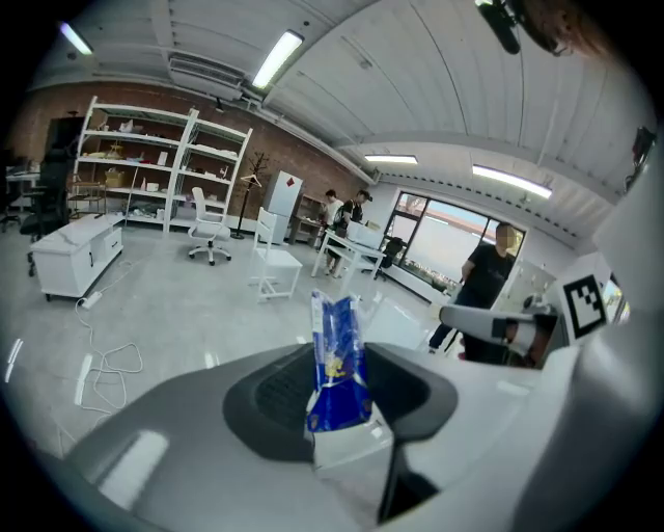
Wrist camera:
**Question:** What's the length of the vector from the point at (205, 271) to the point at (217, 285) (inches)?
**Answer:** around 11.8 inches

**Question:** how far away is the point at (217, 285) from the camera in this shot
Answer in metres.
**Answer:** around 1.361 metres

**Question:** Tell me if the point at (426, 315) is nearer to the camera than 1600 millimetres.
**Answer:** no

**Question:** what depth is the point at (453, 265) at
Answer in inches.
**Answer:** around 132.0 inches

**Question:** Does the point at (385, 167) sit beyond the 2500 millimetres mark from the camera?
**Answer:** yes

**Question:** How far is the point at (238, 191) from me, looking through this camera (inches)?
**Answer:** around 107.5 inches

